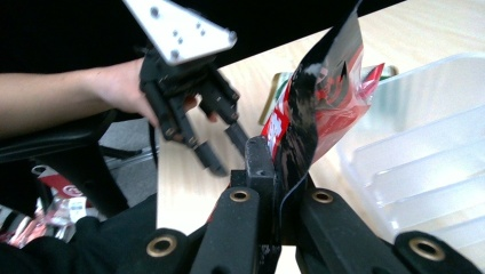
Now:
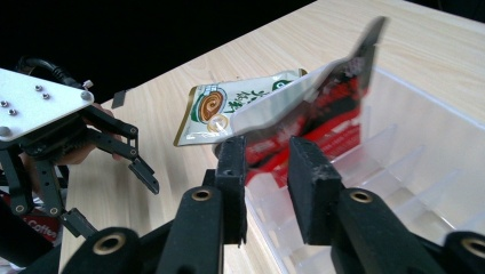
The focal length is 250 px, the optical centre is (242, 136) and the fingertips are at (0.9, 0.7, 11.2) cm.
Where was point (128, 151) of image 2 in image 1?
[231, 113]
